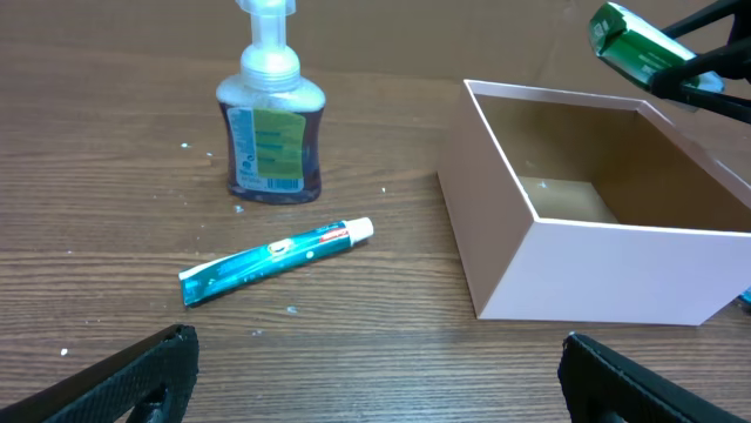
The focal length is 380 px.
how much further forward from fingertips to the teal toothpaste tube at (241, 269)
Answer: 154 mm
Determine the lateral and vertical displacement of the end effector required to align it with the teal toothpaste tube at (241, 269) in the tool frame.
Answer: Left: 96 mm, down: 83 mm
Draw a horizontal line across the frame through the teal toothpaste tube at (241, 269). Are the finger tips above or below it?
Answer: Below
